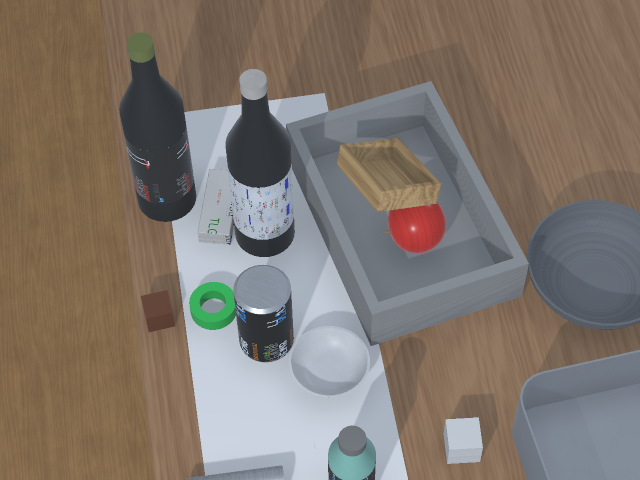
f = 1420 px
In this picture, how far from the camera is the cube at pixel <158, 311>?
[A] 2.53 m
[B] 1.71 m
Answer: B
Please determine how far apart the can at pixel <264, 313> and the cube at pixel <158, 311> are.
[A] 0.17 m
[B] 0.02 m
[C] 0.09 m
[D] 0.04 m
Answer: A
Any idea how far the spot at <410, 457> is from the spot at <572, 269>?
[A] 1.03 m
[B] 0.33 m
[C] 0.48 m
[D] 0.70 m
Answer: B
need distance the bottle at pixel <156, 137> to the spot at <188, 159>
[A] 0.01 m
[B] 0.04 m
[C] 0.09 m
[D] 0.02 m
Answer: C
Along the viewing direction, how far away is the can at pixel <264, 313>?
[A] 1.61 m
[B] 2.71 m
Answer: A
